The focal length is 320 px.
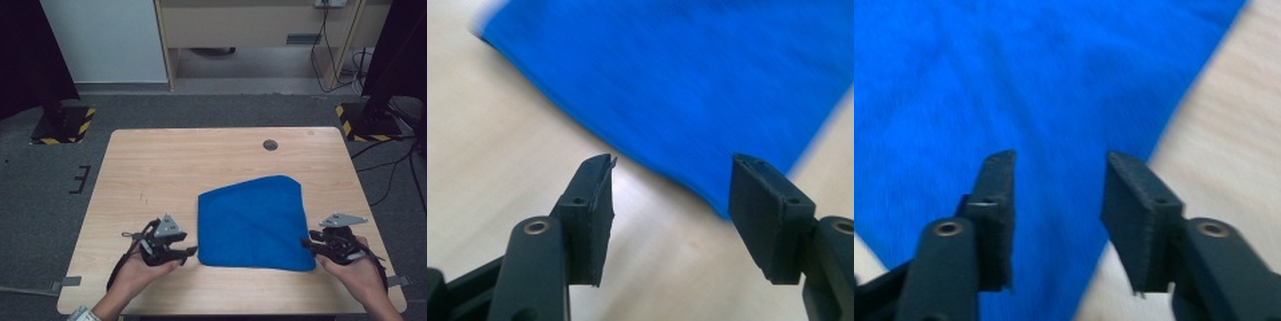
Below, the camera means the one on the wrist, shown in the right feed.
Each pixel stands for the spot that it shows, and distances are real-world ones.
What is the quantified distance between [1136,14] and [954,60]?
0.122 metres

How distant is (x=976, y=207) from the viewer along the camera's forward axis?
0.071 meters

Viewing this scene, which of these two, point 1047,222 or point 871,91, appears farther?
point 871,91

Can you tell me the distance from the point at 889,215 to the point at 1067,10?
167 millimetres

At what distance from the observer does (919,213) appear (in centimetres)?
15.4

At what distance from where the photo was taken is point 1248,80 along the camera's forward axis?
190 millimetres

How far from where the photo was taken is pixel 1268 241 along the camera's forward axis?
0.154 m

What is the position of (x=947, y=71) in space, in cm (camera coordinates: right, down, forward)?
(-7.5, -5.5, 19.1)

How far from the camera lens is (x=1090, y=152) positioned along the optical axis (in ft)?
0.562

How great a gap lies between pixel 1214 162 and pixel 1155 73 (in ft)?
0.201

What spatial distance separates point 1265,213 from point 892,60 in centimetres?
22.6

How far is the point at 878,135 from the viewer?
17.2 centimetres

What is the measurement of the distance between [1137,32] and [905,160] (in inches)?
6.26

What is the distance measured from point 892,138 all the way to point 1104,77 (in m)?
0.127

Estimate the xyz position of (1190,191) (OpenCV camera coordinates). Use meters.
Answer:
(0.059, 0.015, 0.162)

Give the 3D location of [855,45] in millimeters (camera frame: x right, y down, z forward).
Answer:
(-143, -78, 199)

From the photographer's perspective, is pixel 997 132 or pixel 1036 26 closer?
pixel 997 132

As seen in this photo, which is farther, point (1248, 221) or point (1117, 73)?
point (1117, 73)

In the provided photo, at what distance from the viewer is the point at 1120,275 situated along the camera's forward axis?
14.7 cm

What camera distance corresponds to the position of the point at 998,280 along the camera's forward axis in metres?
0.075

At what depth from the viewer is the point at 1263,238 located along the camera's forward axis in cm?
15.4

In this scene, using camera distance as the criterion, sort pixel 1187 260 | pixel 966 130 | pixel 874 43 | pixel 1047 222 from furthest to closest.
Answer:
pixel 874 43, pixel 966 130, pixel 1047 222, pixel 1187 260

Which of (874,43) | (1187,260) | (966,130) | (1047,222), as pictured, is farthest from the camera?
(874,43)
